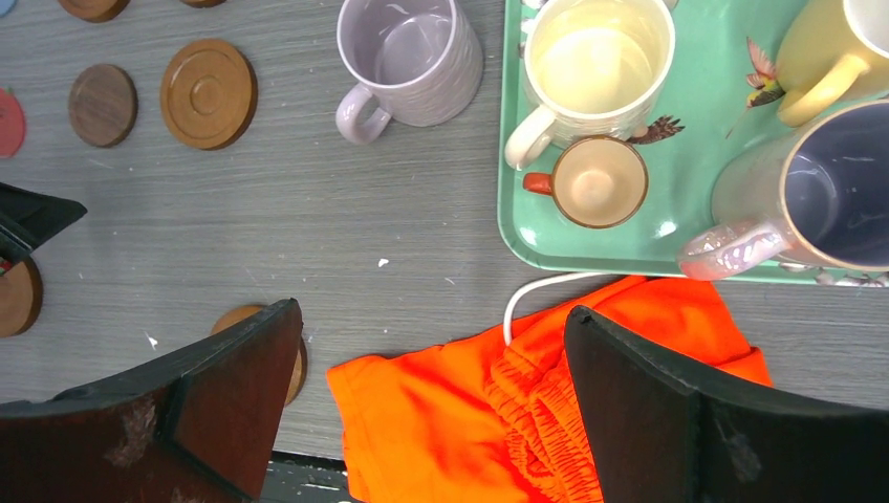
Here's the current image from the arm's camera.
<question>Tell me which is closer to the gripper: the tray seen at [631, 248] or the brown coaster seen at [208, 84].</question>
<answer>The tray</answer>
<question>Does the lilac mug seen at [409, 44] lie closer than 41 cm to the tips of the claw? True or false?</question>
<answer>True</answer>
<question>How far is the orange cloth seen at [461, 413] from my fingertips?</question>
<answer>26.3 cm</answer>
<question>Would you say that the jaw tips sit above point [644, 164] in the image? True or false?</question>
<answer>False</answer>
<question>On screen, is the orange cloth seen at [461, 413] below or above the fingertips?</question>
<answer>Below</answer>
